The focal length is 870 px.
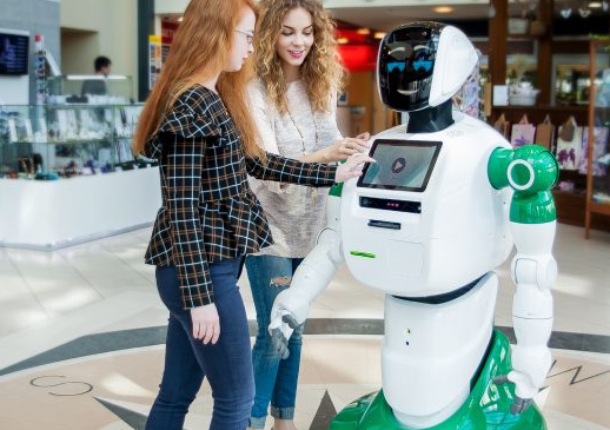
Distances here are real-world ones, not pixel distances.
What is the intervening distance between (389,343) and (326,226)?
35cm

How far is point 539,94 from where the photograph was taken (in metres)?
9.24

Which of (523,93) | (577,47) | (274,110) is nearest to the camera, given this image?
(274,110)

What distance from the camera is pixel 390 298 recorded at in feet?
7.42

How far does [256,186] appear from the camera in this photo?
252cm

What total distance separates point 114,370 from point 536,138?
5.69 meters

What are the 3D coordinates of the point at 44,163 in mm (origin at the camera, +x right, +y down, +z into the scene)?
(-1881, -375, 6330)

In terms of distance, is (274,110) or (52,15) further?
(52,15)

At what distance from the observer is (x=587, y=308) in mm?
4697

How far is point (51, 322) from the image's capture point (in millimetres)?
4380

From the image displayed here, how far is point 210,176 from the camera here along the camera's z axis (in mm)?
1891

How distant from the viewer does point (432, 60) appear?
2.13m

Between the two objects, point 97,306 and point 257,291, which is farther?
point 97,306

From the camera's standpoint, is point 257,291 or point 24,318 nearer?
point 257,291

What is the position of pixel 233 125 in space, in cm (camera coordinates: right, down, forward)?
(-16, -20, 194)

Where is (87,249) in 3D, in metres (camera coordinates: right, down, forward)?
(-1.56, 0.24, 6.31)

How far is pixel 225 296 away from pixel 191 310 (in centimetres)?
10

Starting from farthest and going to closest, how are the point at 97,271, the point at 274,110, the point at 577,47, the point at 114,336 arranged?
1. the point at 577,47
2. the point at 97,271
3. the point at 114,336
4. the point at 274,110

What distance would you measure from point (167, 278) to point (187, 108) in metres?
0.37

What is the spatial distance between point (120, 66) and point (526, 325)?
11.0m

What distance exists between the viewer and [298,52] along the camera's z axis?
8.08 feet

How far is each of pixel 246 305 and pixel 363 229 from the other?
2721mm

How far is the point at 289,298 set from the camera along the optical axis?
7.38ft
